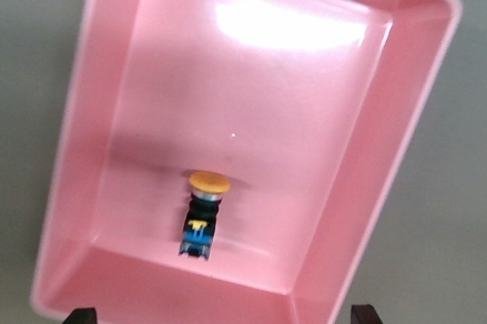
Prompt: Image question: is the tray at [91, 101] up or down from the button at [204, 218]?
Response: Up

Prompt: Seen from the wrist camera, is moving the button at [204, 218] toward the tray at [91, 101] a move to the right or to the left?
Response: Left

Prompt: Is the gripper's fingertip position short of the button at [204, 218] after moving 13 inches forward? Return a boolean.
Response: False

